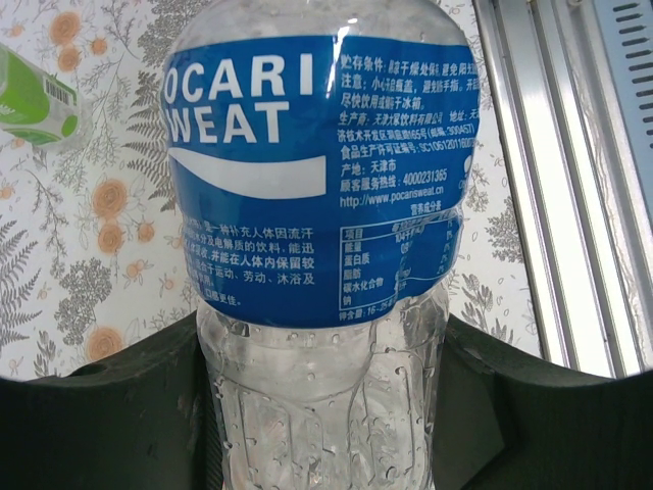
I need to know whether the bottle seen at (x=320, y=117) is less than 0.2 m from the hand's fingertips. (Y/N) Y
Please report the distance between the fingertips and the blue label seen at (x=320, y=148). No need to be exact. My estimate: 0.09 m.
